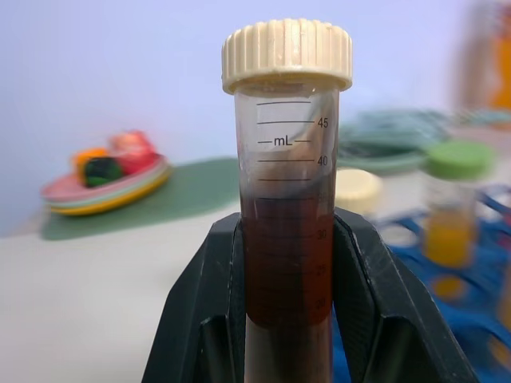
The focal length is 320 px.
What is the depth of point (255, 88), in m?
0.072
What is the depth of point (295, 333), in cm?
8.2
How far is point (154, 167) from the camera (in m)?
0.538
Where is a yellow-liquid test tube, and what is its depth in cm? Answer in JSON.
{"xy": [457, 163], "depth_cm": 17.2}
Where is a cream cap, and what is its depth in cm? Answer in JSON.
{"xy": [288, 45], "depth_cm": 6.5}
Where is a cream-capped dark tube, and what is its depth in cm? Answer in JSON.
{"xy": [286, 68], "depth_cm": 6.6}
